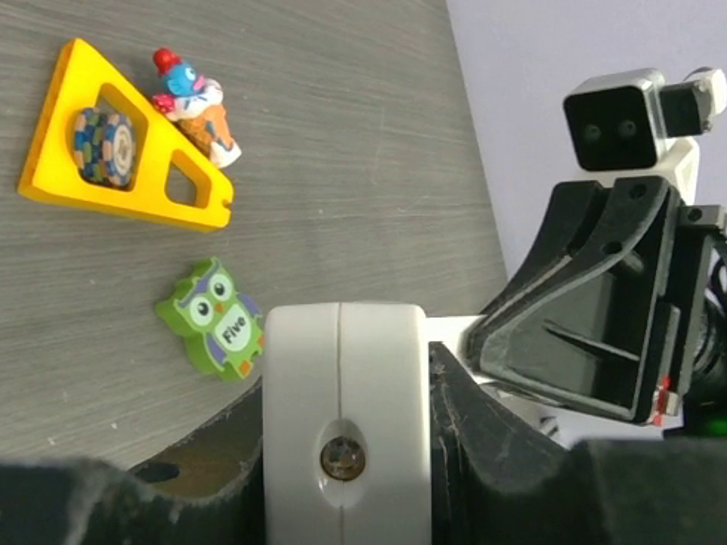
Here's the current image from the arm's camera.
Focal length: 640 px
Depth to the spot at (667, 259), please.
Approximately 25.9 cm

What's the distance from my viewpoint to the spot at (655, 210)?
Approximately 25.3 cm

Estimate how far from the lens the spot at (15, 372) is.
Approximately 30.8 cm

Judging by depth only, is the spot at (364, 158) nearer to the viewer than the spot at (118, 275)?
No

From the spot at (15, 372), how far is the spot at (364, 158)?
Approximately 37.3 cm

